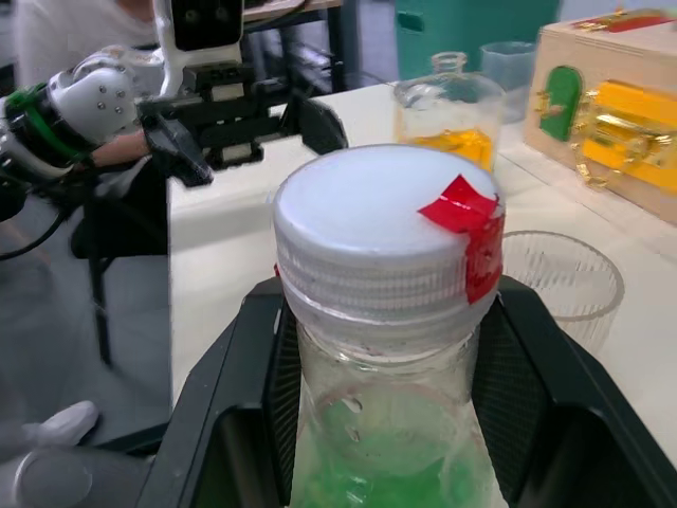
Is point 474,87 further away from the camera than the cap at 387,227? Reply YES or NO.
YES
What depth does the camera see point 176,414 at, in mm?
It's 58 millimeters away.
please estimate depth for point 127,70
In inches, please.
About 11.4 inches.
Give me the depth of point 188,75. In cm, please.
Estimated at 24.6 centimeters.
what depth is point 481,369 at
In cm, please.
Looks like 7.6 centimeters.
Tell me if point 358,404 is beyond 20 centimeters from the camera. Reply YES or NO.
NO
